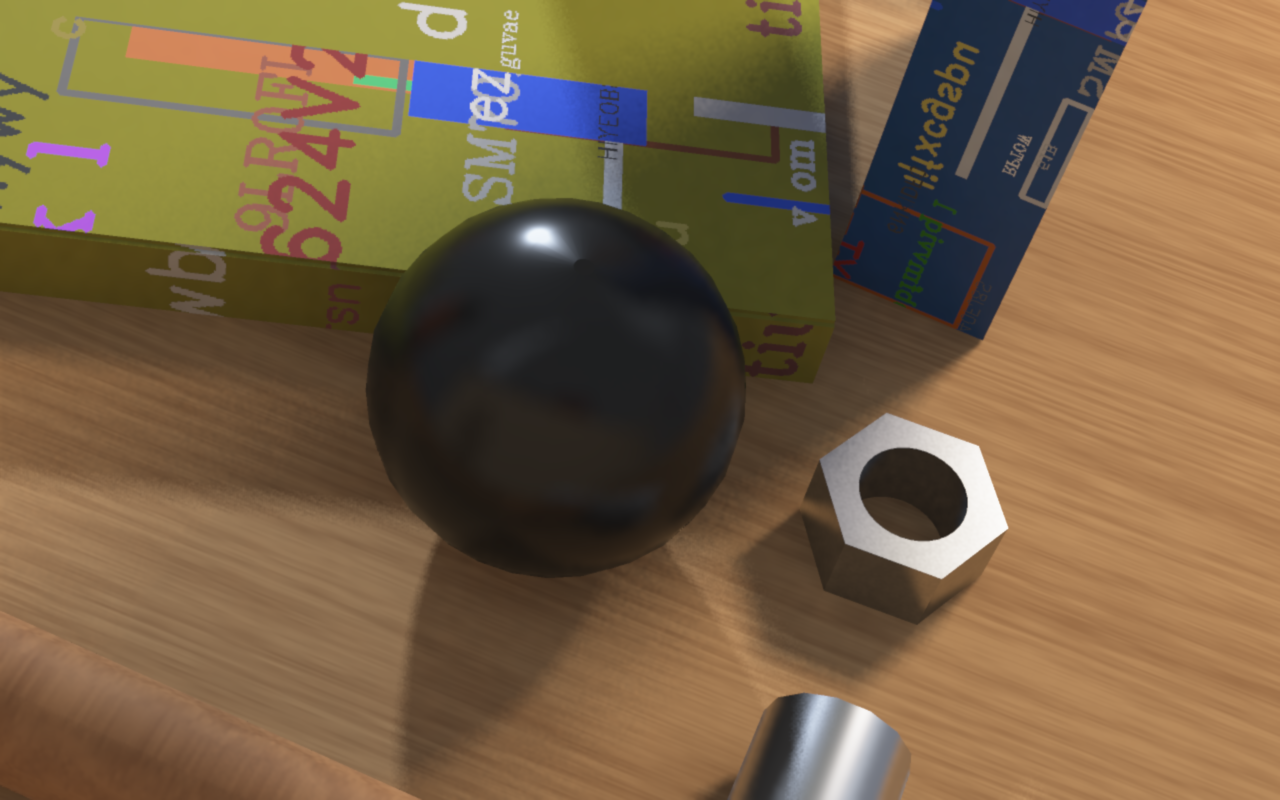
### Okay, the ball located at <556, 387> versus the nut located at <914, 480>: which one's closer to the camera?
the ball

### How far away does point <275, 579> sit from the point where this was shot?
approx. 37.4 cm

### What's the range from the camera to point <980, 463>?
approx. 39.4 cm

